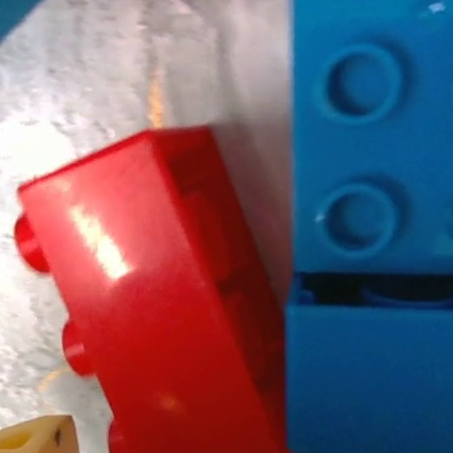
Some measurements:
To keep the blue brick at <434, 93> from colliding with the tilted red brick at <173, 359>, which sideways direction in the image should it not be moved, left or right?
left
In a left-right mirrored copy of this photo, which side shows the blue brick at <434, 93>, left or right?
left
Turn the image a quarter turn counterclockwise. Which of the tilted red brick at <173, 359> or the blue brick at <434, 93> would then be further right?
the tilted red brick
